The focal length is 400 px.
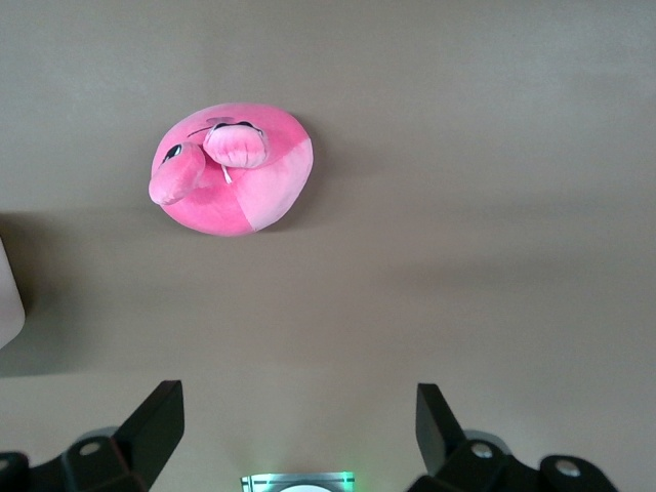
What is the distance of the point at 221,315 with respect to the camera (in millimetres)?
586

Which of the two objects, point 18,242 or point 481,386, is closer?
point 18,242

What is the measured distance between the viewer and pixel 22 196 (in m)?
0.531

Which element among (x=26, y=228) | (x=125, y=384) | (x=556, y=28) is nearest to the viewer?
(x=556, y=28)

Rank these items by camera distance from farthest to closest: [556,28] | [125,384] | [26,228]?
[125,384] > [26,228] > [556,28]

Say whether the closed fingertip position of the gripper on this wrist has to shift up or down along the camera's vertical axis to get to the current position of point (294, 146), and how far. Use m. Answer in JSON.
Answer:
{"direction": "up", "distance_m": 0.169}

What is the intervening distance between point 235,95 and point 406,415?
21.36 inches

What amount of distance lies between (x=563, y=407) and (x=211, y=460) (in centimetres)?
58.9

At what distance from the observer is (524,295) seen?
0.580m

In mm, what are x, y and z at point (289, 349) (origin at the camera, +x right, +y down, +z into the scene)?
(-62, 154, 603)

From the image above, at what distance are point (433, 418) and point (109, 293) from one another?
0.575m

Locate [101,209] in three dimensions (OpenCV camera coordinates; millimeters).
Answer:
(-312, -52, 537)

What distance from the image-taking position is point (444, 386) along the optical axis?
0.626 meters

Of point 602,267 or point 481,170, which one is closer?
point 481,170

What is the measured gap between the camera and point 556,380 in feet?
2.045

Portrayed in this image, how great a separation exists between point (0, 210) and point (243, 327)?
367mm

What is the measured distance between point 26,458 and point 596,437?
2.602ft

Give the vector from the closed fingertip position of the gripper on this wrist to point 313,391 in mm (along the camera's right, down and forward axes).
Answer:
(-17, 167, 462)

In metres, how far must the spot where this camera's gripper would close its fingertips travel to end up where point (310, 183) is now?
0.393

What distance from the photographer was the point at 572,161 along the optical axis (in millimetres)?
522

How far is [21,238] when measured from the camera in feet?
1.801

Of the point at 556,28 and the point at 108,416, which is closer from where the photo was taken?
the point at 556,28

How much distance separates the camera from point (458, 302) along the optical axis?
1.910 ft

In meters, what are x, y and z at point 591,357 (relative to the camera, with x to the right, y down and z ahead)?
(0.407, 0.171, 0.612)

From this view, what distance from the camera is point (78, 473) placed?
95 mm

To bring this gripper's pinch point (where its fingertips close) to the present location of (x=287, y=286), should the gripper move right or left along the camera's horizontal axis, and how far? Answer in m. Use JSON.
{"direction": "left", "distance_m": 0.051}

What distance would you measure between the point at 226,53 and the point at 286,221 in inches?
8.72
